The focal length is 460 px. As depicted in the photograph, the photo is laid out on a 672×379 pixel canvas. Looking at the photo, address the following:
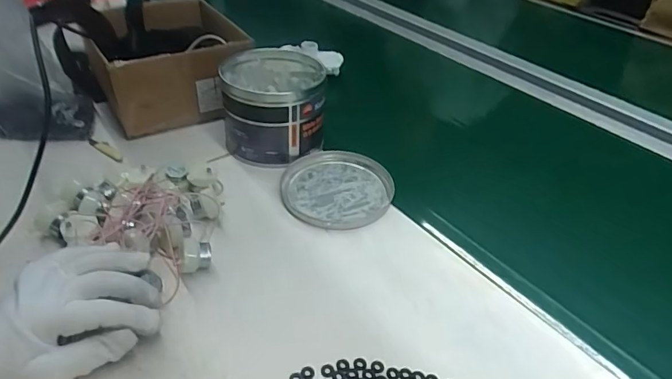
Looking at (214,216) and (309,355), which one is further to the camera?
(214,216)

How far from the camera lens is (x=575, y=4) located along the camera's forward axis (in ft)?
3.96

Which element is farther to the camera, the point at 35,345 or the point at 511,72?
the point at 511,72

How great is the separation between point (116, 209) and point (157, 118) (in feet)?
0.59

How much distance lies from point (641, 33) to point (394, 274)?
1.04 metres

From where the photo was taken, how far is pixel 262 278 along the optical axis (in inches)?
17.36

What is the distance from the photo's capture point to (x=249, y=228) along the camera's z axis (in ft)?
1.59

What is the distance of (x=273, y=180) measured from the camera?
55.3cm

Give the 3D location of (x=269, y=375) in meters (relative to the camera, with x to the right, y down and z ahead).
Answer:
(-0.052, 0.145, 0.358)

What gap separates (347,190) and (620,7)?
1.05m

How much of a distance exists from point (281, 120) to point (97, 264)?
0.25 m

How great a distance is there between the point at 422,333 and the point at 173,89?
0.41 meters

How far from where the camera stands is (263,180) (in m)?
0.55

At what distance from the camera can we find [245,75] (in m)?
0.60

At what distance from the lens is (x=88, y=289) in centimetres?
35.0

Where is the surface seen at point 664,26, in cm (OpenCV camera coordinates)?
(74.7, -37.0, 104.0)

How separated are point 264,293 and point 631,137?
0.63 meters

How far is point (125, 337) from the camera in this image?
13.66 inches

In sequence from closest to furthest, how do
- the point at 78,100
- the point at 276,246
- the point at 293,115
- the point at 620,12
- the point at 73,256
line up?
the point at 73,256 → the point at 276,246 → the point at 293,115 → the point at 78,100 → the point at 620,12

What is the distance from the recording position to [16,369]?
31.6 centimetres

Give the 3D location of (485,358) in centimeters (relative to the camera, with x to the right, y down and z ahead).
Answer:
(12.5, 14.1, 38.4)

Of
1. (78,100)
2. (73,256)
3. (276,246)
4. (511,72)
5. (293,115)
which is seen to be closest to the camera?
(73,256)
